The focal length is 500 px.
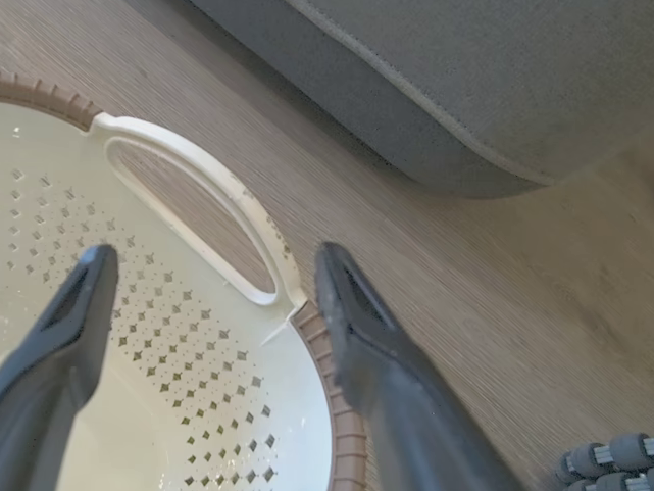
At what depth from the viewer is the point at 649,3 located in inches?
11.86

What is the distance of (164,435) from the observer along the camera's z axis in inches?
11.24

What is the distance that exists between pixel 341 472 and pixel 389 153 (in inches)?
12.52

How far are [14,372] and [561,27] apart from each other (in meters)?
0.349

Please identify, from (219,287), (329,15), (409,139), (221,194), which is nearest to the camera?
(221,194)

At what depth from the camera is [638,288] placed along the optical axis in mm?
637

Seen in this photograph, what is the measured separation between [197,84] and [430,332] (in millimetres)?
301

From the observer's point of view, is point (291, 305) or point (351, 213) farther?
point (351, 213)

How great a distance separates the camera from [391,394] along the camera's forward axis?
0.080m

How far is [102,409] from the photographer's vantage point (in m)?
0.275

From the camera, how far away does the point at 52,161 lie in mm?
203

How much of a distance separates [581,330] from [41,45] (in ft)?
1.883

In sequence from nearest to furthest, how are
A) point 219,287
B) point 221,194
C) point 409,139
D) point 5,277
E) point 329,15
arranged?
1. point 221,194
2. point 219,287
3. point 5,277
4. point 329,15
5. point 409,139

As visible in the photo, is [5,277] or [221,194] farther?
[5,277]

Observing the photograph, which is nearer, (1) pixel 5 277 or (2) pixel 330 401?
(2) pixel 330 401

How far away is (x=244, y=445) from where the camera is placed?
9.35 inches

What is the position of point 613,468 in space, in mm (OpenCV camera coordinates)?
(174, 137, 355)

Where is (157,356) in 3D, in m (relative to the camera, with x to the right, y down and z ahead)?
(-0.096, 0.063, 0.275)

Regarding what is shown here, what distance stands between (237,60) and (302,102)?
0.079m

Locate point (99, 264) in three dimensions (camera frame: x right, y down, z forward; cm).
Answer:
(-4.3, 0.4, 8.8)

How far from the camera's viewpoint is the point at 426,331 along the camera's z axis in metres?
0.448

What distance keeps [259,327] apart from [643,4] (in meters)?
0.282

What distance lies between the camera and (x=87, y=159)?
0.660 feet
